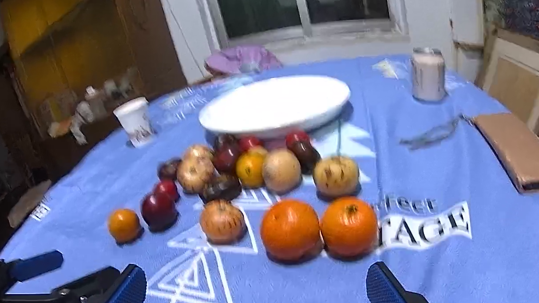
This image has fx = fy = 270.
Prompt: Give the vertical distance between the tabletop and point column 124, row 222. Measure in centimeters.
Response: 2.1 cm

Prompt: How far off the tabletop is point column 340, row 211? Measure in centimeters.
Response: 3.2 cm

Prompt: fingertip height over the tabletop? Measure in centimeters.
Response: 6.5 cm

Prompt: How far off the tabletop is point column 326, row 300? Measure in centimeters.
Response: 0.0 cm

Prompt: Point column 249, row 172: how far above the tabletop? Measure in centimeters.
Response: 1.9 cm

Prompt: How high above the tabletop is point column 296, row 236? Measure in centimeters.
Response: 2.4 cm

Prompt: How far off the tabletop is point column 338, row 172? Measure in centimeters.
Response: 2.9 cm

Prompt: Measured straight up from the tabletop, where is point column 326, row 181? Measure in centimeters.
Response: 2.3 cm

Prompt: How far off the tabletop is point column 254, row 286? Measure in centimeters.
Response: 0.0 cm

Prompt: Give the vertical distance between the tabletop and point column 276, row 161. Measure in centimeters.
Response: 2.9 cm

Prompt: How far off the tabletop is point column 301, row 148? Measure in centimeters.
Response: 2.8 cm

